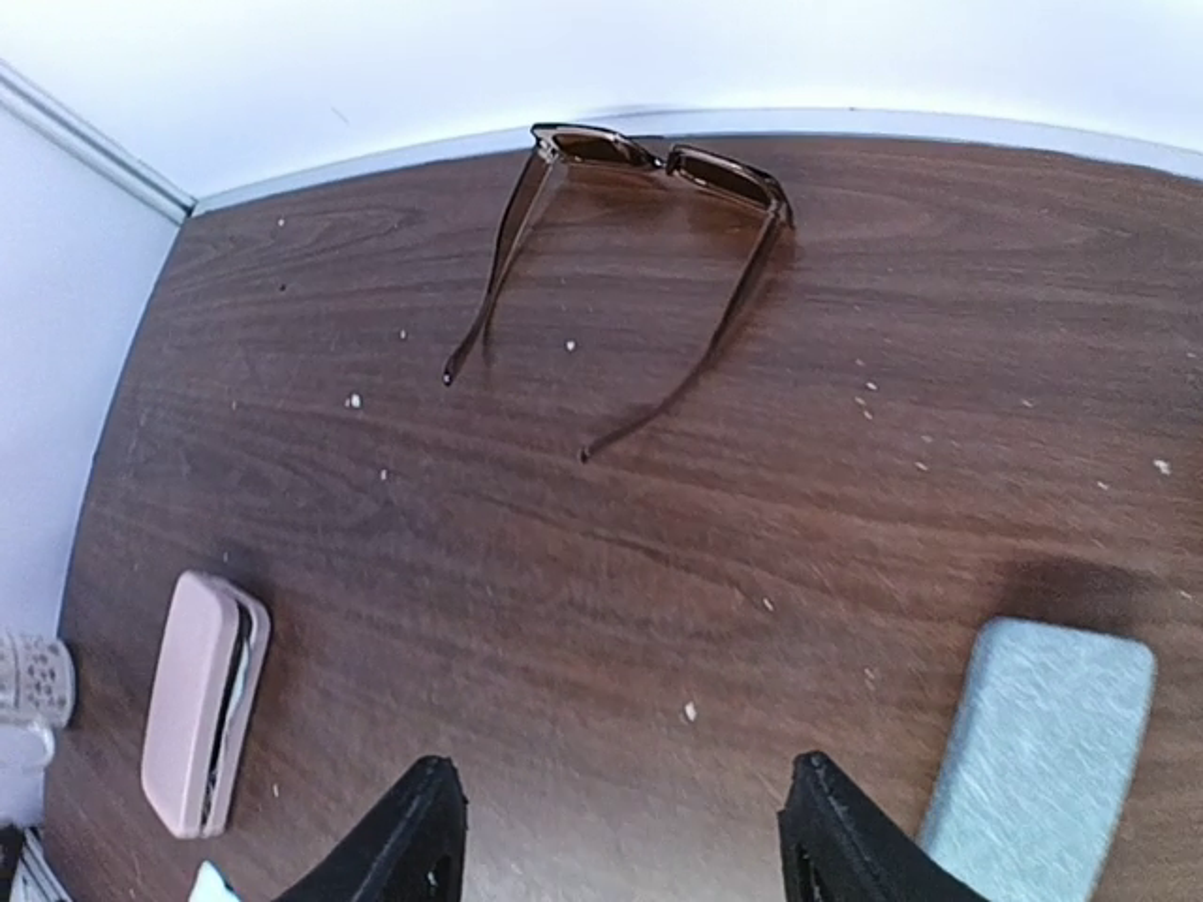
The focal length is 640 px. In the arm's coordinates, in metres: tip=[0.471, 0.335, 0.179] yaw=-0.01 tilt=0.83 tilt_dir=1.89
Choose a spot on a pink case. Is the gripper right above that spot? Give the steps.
Pink case: pixel (215, 634)
Where the gripper would land: (758, 717)
Offset right in the picture ≈ -0.279 m
Offset up in the picture ≈ 0.029 m
Picture right, in the arm's axes = (cos(yaw), sin(yaw)) = (cos(-0.01), sin(-0.01)) = (1.000, -0.010)
Picture up, in the arm's axes = (-sin(yaw), cos(yaw)) = (0.010, 1.000)
Move = offset right · picture right + offset up · picture up = -0.279 · (1.000, -0.010) + 0.029 · (0.010, 1.000) = (-0.279, 0.032) m
New position = tip + move = (0.471, 0.335) + (-0.279, 0.032) = (0.192, 0.367) m
Distance to move = √((-0.279)² + 0.032²) = 0.281 m
Lined up (within 0.02 m)? 0.281 ≥ 0.02, so no
